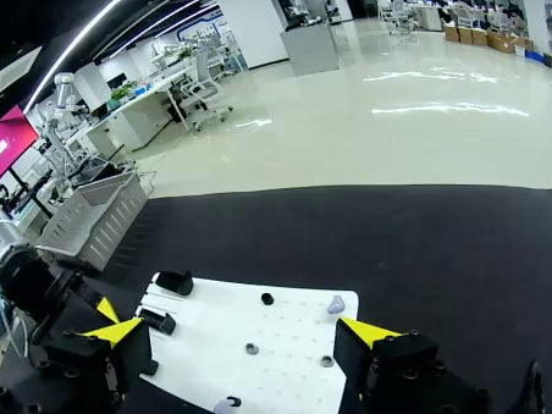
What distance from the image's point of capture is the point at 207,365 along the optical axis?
0.775 feet

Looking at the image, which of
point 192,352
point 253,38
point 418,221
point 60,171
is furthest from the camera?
point 253,38

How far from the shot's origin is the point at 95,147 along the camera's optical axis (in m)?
3.446

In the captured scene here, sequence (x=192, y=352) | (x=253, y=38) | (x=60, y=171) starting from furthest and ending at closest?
(x=253, y=38), (x=60, y=171), (x=192, y=352)

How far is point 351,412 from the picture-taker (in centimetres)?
16.9

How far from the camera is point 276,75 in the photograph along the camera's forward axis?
3974mm

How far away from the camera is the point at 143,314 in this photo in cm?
28.1

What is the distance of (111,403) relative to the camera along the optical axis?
52 millimetres

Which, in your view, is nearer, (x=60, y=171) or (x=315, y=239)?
(x=315, y=239)

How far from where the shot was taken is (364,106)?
7.470ft

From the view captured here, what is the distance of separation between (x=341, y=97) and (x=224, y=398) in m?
2.850

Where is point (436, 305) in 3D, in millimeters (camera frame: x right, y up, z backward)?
(170, -96, -216)

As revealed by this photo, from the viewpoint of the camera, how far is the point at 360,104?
232.8 cm

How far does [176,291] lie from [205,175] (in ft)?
6.521

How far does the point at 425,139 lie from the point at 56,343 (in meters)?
2.092

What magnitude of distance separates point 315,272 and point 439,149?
1.760 m

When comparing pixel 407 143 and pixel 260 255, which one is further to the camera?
pixel 407 143

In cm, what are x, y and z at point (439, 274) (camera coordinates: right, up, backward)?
(18.4, -6.9, -24.0)

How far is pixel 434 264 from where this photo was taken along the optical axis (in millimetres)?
250

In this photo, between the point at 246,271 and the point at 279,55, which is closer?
the point at 246,271

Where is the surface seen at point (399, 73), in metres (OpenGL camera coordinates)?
(1.623, 1.741, -2.744)

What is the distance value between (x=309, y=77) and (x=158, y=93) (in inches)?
93.31

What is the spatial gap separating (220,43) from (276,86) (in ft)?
7.542
